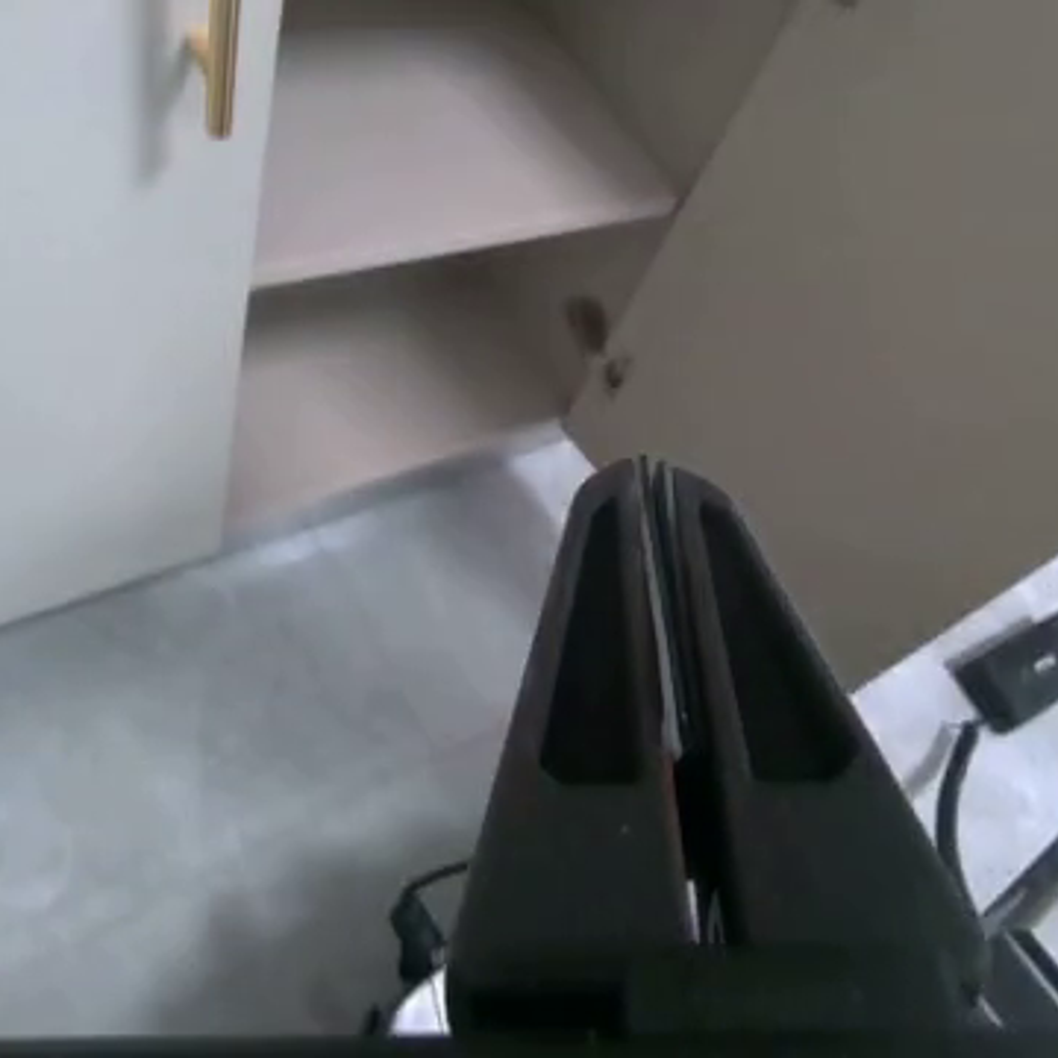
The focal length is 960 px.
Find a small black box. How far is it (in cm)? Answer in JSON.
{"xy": [1027, 662], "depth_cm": 122.1}
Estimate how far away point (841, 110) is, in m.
0.64
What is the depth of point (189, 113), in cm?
41.6
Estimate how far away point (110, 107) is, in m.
0.39
